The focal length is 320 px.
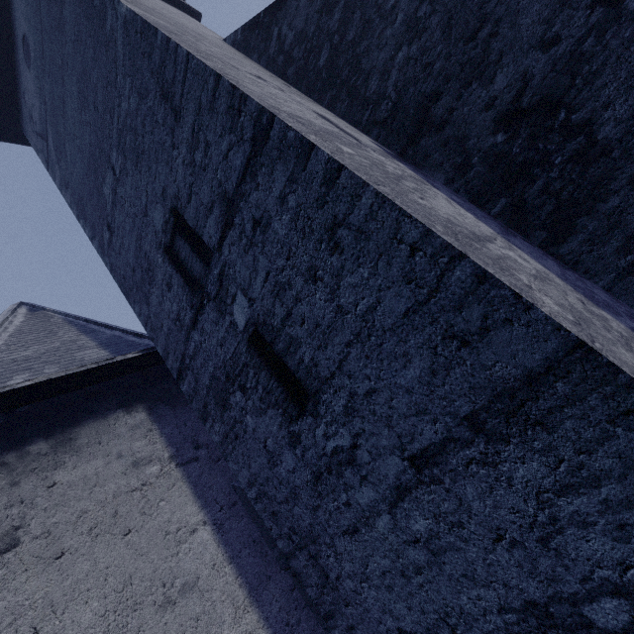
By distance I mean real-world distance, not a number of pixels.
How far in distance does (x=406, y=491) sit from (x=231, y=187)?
2.69m

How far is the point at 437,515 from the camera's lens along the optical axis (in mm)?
2010

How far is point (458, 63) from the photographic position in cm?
352

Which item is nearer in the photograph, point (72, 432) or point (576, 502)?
point (576, 502)

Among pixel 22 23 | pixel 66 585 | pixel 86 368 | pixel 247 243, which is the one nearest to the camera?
pixel 247 243

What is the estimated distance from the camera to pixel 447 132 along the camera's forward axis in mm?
3732

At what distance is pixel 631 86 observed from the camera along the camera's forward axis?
2736 mm

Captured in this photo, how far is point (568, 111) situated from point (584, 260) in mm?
1428

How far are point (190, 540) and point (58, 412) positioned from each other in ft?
7.53

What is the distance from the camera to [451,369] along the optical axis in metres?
1.77

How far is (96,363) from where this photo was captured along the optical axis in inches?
157

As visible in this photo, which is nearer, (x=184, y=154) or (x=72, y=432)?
(x=184, y=154)

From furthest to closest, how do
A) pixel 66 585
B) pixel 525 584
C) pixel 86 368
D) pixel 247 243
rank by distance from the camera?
pixel 86 368 > pixel 66 585 > pixel 247 243 > pixel 525 584

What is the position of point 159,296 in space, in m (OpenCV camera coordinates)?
(-1.98, -0.26, 4.00)

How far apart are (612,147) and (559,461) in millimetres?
3033

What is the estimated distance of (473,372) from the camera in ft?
5.57

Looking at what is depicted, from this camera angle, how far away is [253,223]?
2600 mm

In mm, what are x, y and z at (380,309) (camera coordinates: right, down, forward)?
(400, -47, 1985)

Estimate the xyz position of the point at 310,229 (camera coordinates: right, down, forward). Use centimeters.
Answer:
(-5, -62, 222)

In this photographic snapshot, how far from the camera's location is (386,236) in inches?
73.4

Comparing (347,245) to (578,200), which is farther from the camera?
(578,200)

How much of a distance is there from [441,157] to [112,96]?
4.00m

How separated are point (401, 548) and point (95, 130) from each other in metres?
5.87
